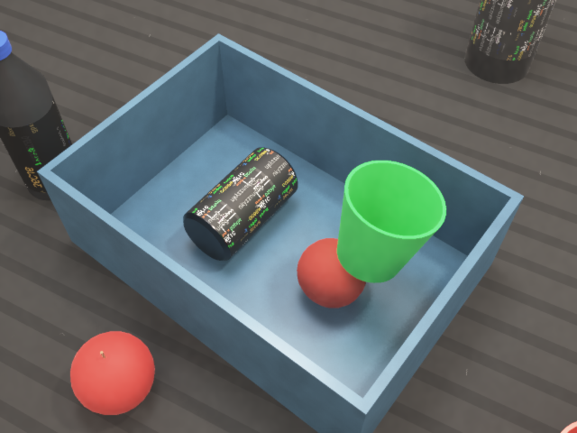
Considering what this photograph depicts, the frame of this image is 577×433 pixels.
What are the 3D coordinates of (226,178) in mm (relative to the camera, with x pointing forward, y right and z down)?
(688, -66, -41)

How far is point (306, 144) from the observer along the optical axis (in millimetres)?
757

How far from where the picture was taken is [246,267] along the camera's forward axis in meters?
0.692

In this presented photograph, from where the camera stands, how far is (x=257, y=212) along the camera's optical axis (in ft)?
2.212

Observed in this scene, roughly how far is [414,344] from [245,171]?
10.61 inches

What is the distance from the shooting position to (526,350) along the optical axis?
0.638 meters

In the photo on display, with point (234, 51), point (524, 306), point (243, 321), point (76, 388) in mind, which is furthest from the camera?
point (234, 51)

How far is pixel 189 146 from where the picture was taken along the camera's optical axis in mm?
793

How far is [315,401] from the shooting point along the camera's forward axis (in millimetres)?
536

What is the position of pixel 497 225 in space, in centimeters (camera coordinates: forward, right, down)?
(58.0, 18.7, 0.8)

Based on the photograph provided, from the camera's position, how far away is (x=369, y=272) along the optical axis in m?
0.588

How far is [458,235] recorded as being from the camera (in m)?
0.686

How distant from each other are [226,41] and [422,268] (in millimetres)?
332

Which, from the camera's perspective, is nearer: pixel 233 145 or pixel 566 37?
pixel 233 145

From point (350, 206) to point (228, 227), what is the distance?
0.158m

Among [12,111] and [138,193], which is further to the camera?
[138,193]

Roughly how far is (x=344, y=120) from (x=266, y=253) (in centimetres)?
16.6
